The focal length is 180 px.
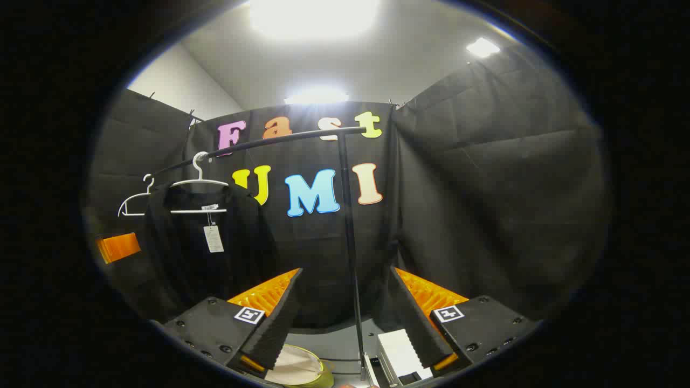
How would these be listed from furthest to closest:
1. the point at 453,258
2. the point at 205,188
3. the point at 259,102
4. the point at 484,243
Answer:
1. the point at 259,102
2. the point at 453,258
3. the point at 484,243
4. the point at 205,188

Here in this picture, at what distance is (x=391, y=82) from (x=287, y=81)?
1.732 m

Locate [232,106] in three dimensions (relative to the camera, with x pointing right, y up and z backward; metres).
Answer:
(-2.166, 1.964, -2.248)

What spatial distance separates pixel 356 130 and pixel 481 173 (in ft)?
1.843

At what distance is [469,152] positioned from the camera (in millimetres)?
587

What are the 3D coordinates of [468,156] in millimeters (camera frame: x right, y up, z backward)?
(534, 209, -594)

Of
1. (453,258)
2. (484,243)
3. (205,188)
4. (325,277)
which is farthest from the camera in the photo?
(325,277)

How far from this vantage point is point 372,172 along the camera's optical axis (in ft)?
3.747

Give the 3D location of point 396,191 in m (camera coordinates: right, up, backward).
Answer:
(0.327, 0.051, -1.102)

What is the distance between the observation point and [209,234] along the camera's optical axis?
38.7cm

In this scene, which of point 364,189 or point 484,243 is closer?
point 484,243

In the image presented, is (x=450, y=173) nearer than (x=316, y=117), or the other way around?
(x=450, y=173)

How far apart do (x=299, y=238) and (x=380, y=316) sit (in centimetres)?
93.9

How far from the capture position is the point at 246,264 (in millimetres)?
445

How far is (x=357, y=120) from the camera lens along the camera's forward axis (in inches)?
48.11

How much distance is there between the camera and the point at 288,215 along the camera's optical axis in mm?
1055

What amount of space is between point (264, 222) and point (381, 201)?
792 millimetres

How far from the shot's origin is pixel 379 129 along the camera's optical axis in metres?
1.209

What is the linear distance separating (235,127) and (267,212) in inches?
33.65

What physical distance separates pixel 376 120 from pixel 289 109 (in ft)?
2.375

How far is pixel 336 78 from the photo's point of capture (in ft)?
6.980

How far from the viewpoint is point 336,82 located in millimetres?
2204

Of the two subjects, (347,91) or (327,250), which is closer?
(327,250)
